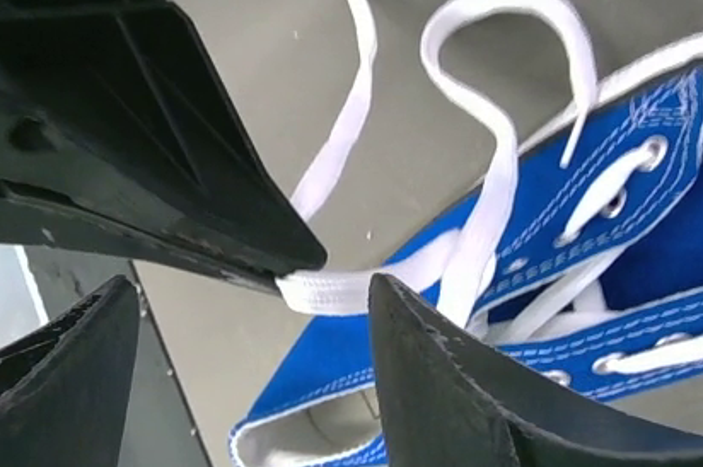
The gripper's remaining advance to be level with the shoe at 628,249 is 0.03 m.
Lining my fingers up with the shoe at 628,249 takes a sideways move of 0.11 m to the right.
